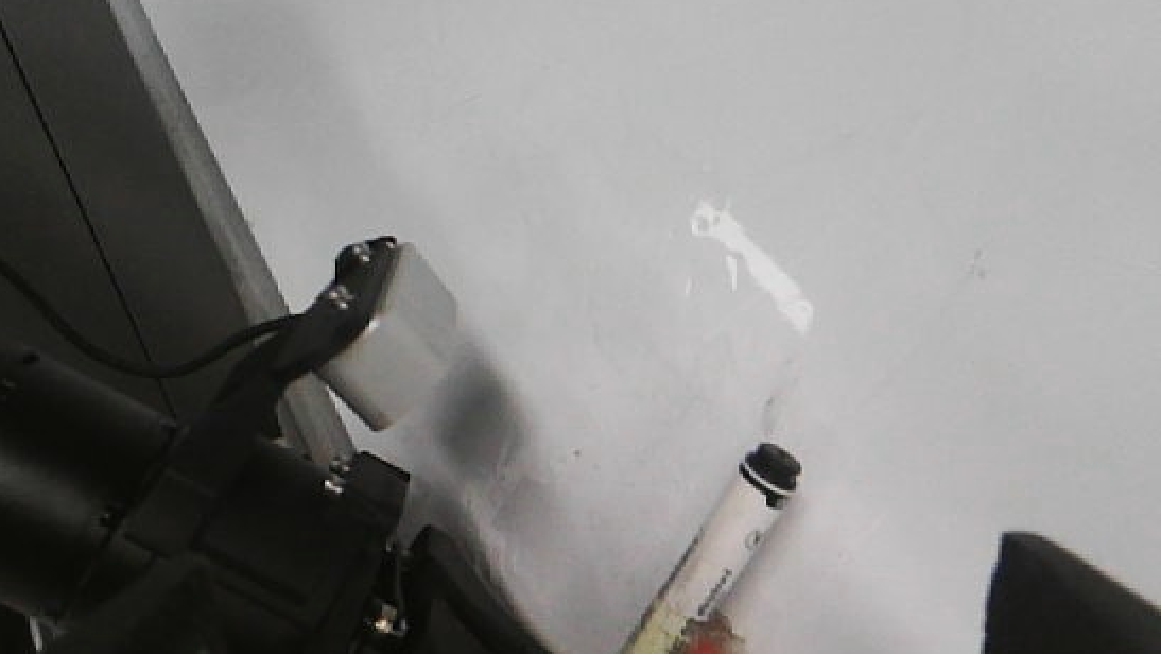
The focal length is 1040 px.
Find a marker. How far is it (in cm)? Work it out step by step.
Position in the image: (754, 500)
Edge pixels: (669, 577), (715, 607)
Span in pixels = √((715 - 669)² + (607 - 577)²) = 55 px
Actual span ≈ 1.5 cm
Depth = focal length · actual span / span in pixels = 1040 · 1.5 / 55 = 28.4 cm
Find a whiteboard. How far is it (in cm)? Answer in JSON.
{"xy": [867, 160], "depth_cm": 30.5}
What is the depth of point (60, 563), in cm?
23.8
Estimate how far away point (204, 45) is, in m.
0.547
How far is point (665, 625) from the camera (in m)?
0.287
